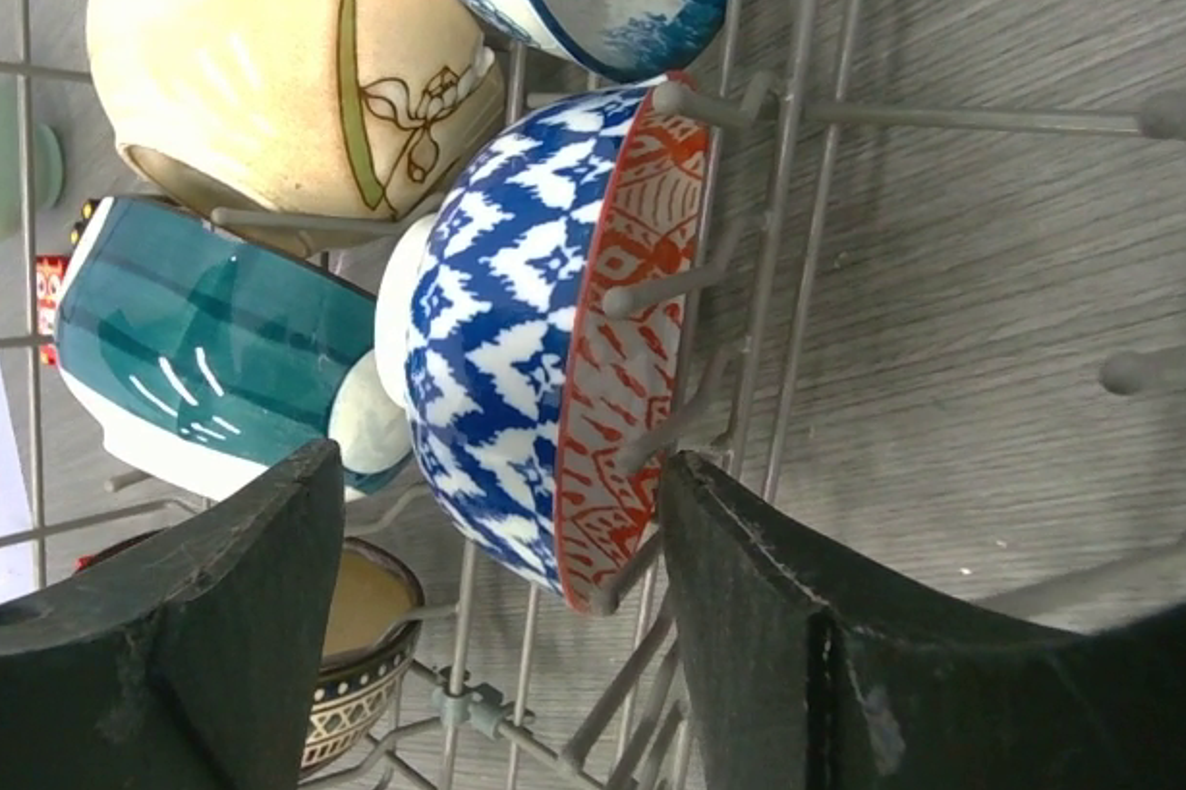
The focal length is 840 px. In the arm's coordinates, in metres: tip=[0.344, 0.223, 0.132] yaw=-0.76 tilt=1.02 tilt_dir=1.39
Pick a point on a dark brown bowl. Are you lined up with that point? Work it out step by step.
Dark brown bowl: pixel (356, 657)
Where the gripper would land if lowered straight down: (500, 469)
Offset right in the picture ≈ -0.089 m
Offset up in the picture ≈ -0.072 m
Picture right, in the arm's axes = (cos(yaw), sin(yaw)) = (cos(-0.76), sin(-0.76)) = (0.725, -0.689)
Picture up, in the arm's axes = (-sin(yaw), cos(yaw)) = (0.689, 0.725)
Move = offset right × picture right + offset up × picture up = -0.089 × (0.725, -0.689) + (-0.072) × (0.689, 0.725) = (-0.114, 0.009) m
Goal = tip + move = (0.344, 0.223) + (-0.114, 0.009) = (0.230, 0.232) m
Length of the move = √((-0.114)² + 0.009²) = 0.114 m
Lined up (within 0.02 m)? 0.114 ≥ 0.02, so no
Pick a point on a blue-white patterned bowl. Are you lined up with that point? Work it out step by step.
Blue-white patterned bowl: pixel (518, 379)
Where the gripper would land if lowered straight down: (500, 469)
Offset right in the picture ≈ 0.011 m
Offset up in the picture ≈ 0.017 m
Picture right, in the arm's axes = (cos(yaw), sin(yaw)) = (cos(-0.76), sin(-0.76)) = (0.725, -0.689)
Picture up, in the arm's axes = (-sin(yaw), cos(yaw)) = (0.689, 0.725)
Move = offset right × picture right + offset up × picture up = 0.011 × (0.725, -0.689) + 0.017 × (0.689, 0.725) = (0.020, 0.005) m
Goal = tip + move = (0.344, 0.223) + (0.020, 0.005) = (0.364, 0.228) m
Length of the move = √(0.020² + 0.005²) = 0.021 m
Lined up (within 0.02 m)? 0.021 ≥ 0.02, so no
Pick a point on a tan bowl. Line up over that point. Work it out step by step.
Tan bowl: pixel (269, 49)
Where the gripper would land if lowered straight down: (500, 469)
Offset right in the picture ≈ -0.071 m
Offset up in the picture ≈ 0.087 m
Picture right, in the arm's axes = (cos(yaw), sin(yaw)) = (cos(-0.76), sin(-0.76)) = (0.725, -0.689)
Picture up, in the arm's axes = (-sin(yaw), cos(yaw)) = (0.689, 0.725)
Move = offset right × picture right + offset up × picture up = -0.071 × (0.725, -0.689) + 0.087 × (0.689, 0.725) = (0.008, 0.112) m
Goal = tip + move = (0.344, 0.223) + (0.008, 0.112) = (0.352, 0.335) m
Length of the move = √(0.008² + 0.112²) = 0.112 m
Lined up to begin with (within 0.02 m)? 0.112 ≥ 0.02, so no
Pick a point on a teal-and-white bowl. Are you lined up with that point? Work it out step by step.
Teal-and-white bowl: pixel (199, 358)
Where the gripper would land if lowered straight down: (500, 469)
Offset right in the picture ≈ -0.085 m
Offset up in the picture ≈ 0.017 m
Picture right, in the arm's axes = (cos(yaw), sin(yaw)) = (cos(-0.76), sin(-0.76)) = (0.725, -0.689)
Picture up, in the arm's axes = (-sin(yaw), cos(yaw)) = (0.689, 0.725)
Move = offset right × picture right + offset up × picture up = -0.085 × (0.725, -0.689) + 0.017 × (0.689, 0.725) = (-0.050, 0.071) m
Goal = tip + move = (0.344, 0.223) + (-0.050, 0.071) = (0.294, 0.294) m
Length of the move = √((-0.050)² + 0.071²) = 0.087 m
Lined up (within 0.02 m)? 0.087 ≥ 0.02, so no
